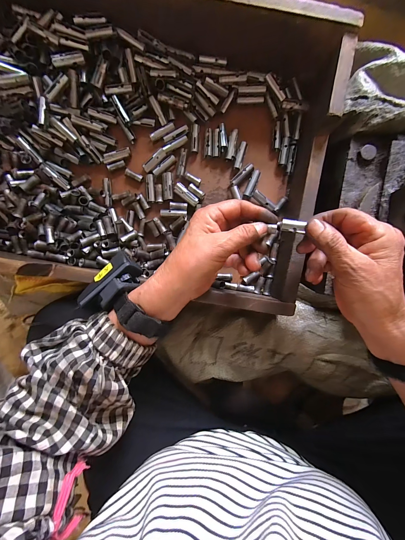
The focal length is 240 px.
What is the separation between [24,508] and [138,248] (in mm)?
263

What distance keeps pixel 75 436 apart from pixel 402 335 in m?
0.308

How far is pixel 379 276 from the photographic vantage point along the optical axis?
202mm

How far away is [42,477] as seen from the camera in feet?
0.663

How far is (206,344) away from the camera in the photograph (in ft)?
1.119

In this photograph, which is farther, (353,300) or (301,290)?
(301,290)

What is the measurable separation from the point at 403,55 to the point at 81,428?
53.9 centimetres

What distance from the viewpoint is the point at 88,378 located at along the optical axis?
0.734ft

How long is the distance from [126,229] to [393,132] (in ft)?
1.156

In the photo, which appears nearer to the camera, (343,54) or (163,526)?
(163,526)

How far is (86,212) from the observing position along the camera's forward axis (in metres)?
0.330

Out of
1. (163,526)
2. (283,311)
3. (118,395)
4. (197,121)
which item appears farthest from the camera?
(197,121)

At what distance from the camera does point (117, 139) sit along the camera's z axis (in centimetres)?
33.7

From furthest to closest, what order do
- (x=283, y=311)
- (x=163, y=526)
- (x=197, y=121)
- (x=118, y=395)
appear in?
(x=197, y=121), (x=283, y=311), (x=118, y=395), (x=163, y=526)

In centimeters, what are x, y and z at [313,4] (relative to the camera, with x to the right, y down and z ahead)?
(11.7, -27.9, 25.2)

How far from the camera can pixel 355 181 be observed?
0.309m

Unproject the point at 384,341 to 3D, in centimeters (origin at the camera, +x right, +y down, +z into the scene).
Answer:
(16.4, 6.5, 21.6)

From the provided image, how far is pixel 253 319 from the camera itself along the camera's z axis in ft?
1.146

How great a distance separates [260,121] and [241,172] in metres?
0.079

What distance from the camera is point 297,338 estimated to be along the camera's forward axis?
330mm

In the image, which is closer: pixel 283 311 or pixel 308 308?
pixel 283 311

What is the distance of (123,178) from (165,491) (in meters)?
0.364

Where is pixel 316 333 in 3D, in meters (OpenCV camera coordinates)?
(0.158, 0.088, 0.331)
